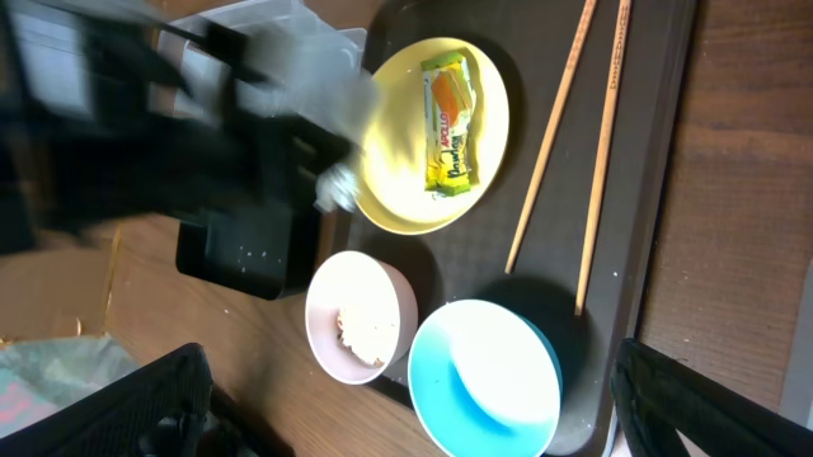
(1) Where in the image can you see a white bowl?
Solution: (333, 298)
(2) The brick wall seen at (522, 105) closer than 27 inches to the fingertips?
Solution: not in this picture
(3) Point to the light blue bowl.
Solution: (484, 380)
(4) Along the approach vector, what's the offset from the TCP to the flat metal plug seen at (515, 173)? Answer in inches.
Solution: not in view
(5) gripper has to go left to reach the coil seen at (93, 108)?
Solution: not found
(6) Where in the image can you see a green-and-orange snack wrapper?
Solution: (450, 127)
